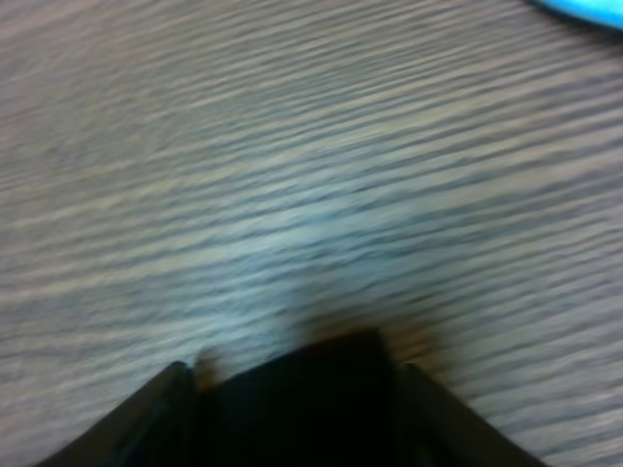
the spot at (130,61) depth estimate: 4.9in.
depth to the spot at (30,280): 4.4in.
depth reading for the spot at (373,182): 4.4in.
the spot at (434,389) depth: 3.1in.
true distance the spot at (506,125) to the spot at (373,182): 1.5in.
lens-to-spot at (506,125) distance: 4.5in.
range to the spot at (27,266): 4.4in.
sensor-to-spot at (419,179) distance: 4.4in.
